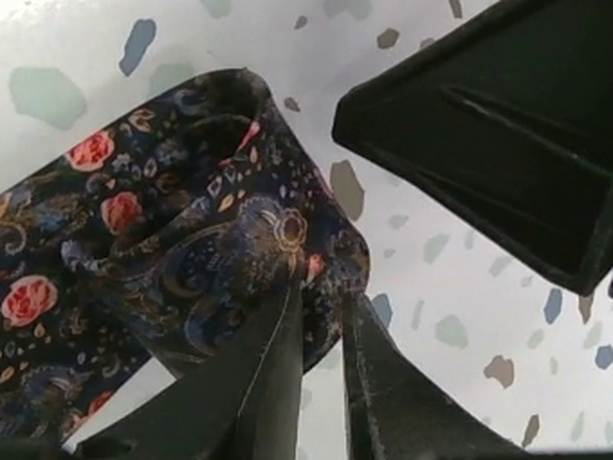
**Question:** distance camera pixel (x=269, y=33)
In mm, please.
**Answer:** The distance from the camera to pixel (x=269, y=33) is 207 millimetres.

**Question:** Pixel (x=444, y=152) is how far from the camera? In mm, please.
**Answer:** The estimated depth of pixel (x=444, y=152) from the camera is 161 millimetres.

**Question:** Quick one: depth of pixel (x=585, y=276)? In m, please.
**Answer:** The z-distance from the camera to pixel (x=585, y=276) is 0.130 metres.

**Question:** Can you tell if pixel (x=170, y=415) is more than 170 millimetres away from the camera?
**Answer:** No.

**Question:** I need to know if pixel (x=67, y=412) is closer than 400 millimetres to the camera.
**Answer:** Yes.

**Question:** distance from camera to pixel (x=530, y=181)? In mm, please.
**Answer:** Measured from the camera, pixel (x=530, y=181) is 147 millimetres away.

